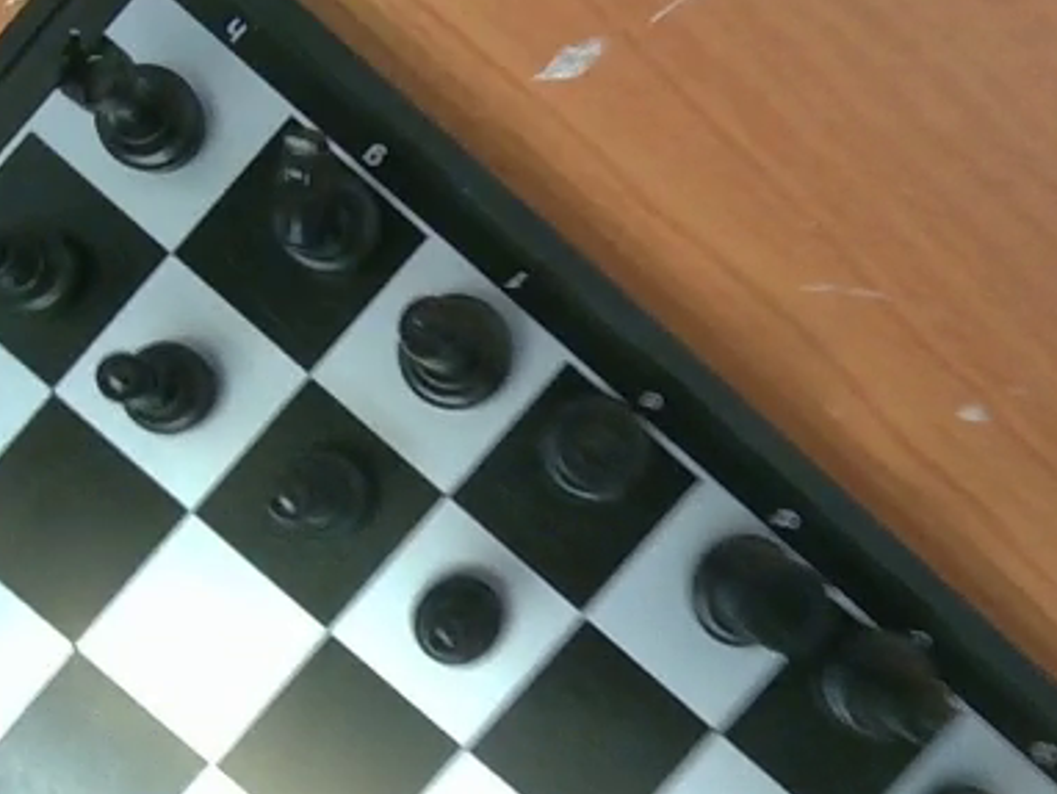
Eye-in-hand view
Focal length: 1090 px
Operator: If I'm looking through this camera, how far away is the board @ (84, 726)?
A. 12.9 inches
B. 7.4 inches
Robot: B. 7.4 inches
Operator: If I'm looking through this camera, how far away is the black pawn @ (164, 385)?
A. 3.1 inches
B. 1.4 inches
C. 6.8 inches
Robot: C. 6.8 inches
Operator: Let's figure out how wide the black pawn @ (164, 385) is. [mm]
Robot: 14 millimeters.
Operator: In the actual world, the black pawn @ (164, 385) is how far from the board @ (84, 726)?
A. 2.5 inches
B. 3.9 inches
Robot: A. 2.5 inches
